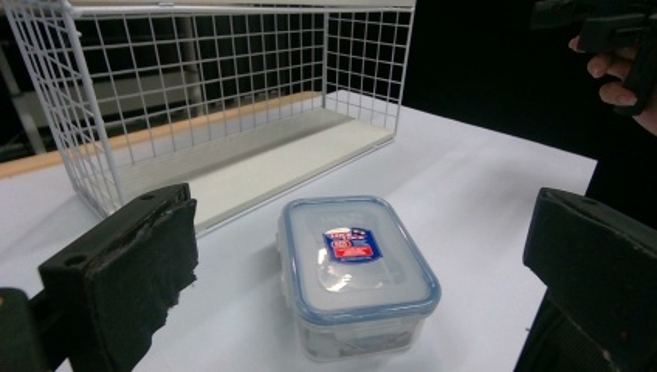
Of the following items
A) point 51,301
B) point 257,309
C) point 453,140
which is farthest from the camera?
point 453,140

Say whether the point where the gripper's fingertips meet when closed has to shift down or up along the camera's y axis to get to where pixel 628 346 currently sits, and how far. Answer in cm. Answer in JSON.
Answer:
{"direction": "down", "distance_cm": 2.2}

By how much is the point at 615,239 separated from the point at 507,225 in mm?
316

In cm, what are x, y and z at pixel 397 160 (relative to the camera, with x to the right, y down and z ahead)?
(9.6, -3.6, 47.2)

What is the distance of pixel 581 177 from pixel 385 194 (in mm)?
288

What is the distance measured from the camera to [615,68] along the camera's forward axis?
321mm

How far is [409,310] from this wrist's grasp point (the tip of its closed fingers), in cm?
11.1

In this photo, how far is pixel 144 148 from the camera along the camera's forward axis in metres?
0.441

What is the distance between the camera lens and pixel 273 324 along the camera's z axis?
0.770 feet

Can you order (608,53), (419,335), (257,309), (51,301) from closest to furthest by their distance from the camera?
(51,301) → (419,335) → (257,309) → (608,53)

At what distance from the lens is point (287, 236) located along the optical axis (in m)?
0.244

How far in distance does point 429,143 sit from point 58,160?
1.711ft

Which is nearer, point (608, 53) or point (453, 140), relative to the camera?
point (608, 53)

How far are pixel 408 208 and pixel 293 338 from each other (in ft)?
0.651

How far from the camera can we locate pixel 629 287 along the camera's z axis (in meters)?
0.062

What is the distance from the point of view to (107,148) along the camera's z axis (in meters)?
0.231

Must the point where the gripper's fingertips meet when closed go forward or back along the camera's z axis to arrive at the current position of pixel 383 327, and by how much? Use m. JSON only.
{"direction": "forward", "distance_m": 0.083}

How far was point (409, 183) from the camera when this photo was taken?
419 mm

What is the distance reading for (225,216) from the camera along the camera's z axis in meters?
0.328

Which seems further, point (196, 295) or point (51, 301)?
point (196, 295)

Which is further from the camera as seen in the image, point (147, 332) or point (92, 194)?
point (92, 194)

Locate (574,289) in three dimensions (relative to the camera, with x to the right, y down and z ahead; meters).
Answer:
(0.054, 0.023, 0.073)

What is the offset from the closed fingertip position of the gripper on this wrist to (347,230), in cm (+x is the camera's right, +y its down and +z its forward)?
(0.5, 2.6, 14.0)

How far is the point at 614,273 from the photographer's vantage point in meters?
0.065

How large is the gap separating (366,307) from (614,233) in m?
0.146

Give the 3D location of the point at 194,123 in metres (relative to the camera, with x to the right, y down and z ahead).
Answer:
(-0.210, -0.099, 0.526)

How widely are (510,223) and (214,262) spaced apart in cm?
29.7
